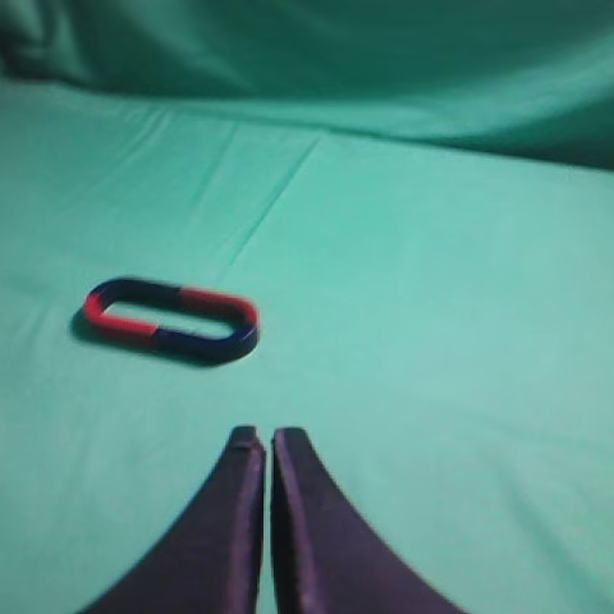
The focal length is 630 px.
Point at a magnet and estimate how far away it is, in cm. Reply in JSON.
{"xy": [210, 342], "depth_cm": 50.6}
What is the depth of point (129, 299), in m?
0.570
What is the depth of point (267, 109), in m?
0.765
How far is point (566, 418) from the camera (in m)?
0.449
